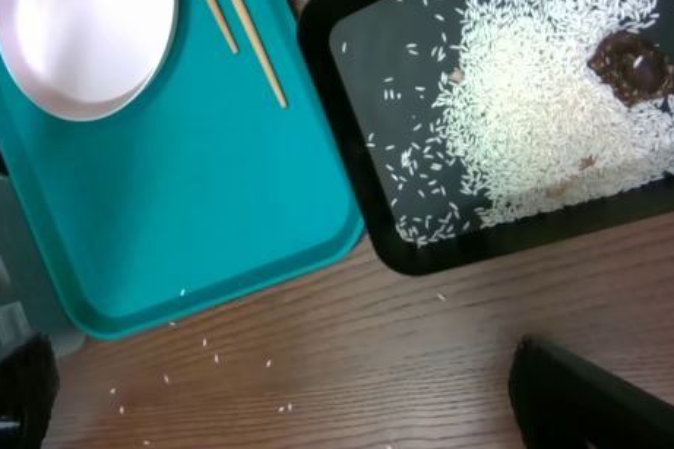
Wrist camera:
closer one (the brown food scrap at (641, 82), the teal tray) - The brown food scrap.
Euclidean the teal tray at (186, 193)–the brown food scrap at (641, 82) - 31.1 centimeters.
